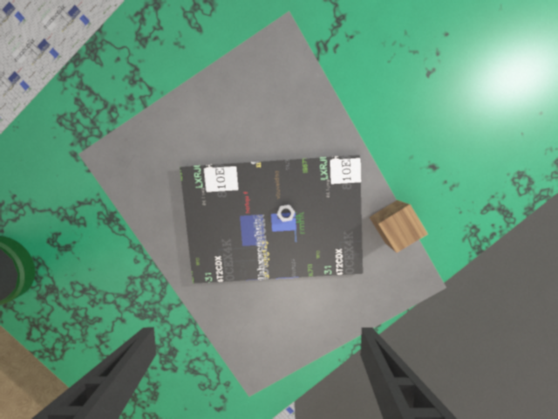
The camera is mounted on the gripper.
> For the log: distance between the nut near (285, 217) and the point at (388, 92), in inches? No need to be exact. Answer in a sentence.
The 3D distance between the nut near (285, 217) and the point at (388, 92) comes to 8 inches.
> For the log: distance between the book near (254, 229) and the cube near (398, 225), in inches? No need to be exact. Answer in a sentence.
The 3D distance between the book near (254, 229) and the cube near (398, 225) comes to 7 inches.
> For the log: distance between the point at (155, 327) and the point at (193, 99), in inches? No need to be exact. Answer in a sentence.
The 3D distance between the point at (155, 327) and the point at (193, 99) comes to 12 inches.
